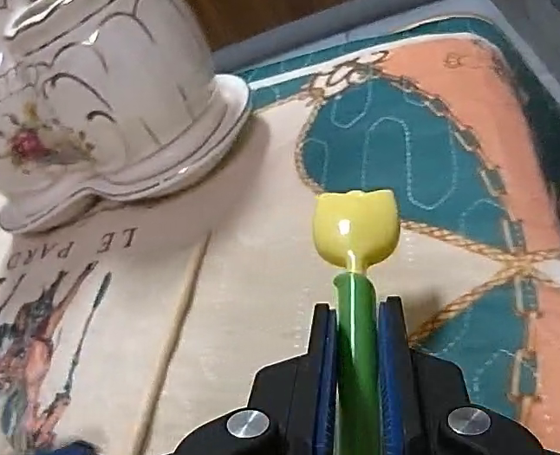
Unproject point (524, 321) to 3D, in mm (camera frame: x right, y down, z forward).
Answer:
(70, 28, 143)

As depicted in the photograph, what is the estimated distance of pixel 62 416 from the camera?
0.651 ft

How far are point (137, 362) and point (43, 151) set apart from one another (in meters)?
0.127

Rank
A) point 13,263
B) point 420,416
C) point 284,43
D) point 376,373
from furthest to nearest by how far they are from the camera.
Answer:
point 284,43, point 13,263, point 376,373, point 420,416

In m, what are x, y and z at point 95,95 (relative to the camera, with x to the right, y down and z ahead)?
(-0.081, -0.055, 0.217)

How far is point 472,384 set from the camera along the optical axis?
0.441 feet

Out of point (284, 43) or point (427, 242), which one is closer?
point (427, 242)

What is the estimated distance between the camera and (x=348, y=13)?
1.513 m

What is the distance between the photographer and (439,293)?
16.1cm

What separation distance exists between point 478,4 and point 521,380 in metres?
1.463

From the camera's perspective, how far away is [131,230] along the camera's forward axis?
0.891 feet

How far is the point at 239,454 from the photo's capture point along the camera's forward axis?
7.5cm

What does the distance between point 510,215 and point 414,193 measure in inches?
1.55

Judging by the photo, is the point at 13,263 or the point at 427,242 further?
the point at 13,263

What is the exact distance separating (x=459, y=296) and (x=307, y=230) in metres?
0.074

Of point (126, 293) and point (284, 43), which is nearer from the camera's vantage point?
point (126, 293)

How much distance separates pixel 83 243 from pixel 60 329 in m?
0.060

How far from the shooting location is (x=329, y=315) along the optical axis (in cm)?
11.6

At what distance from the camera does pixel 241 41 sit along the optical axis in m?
1.594

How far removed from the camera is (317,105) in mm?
277

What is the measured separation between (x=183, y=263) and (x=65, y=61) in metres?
0.102

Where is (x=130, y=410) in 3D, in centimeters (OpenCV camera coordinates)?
(-5.7, 6.8, 18.6)

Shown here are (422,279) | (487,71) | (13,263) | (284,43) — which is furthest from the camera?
(284,43)
